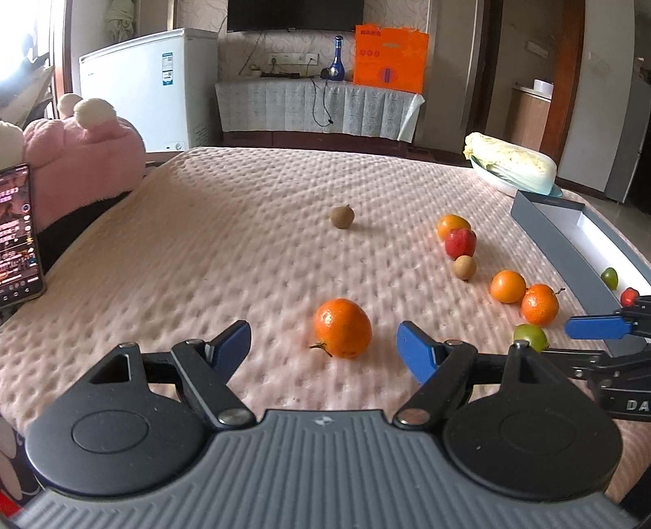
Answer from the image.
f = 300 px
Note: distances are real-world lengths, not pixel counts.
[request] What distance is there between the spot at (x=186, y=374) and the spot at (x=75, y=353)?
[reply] around 183 mm
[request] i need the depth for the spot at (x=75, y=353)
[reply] around 165 mm
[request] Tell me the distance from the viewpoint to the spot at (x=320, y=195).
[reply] around 397 mm
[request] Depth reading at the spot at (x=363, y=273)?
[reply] around 274 mm
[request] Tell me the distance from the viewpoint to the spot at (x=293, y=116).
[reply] around 1658 mm
